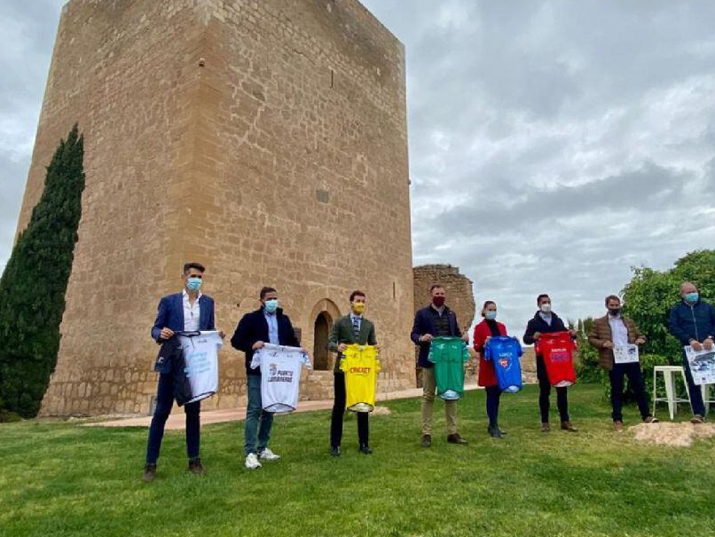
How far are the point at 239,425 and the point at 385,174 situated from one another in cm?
961

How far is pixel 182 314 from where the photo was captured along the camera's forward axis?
4745 mm

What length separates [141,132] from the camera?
11.5 metres

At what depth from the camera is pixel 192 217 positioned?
10003 millimetres

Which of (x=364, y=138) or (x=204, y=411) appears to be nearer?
(x=204, y=411)

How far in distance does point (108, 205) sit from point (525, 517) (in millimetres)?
11005

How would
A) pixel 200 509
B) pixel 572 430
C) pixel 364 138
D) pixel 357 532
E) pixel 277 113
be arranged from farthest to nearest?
1. pixel 364 138
2. pixel 277 113
3. pixel 572 430
4. pixel 200 509
5. pixel 357 532

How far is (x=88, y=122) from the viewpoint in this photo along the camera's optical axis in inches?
520

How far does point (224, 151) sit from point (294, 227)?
2246mm

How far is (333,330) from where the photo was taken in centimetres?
541

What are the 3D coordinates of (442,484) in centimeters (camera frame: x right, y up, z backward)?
(61, -154, -389)

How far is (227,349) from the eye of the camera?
10.3m

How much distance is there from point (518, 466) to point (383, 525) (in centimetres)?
175

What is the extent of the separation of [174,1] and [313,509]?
11581 millimetres

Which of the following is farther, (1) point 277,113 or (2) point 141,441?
(1) point 277,113

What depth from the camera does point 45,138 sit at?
48.5ft

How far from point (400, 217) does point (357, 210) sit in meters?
2.04

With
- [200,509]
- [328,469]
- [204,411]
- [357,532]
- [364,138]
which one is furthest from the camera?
[364,138]

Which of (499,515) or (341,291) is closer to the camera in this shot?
(499,515)

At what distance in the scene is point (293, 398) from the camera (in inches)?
201

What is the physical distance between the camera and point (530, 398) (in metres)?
10.5

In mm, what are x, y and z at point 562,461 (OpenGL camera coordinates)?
(1758, -1638, -4547)

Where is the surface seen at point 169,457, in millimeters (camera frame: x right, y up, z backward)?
(-1718, -1735, -5236)
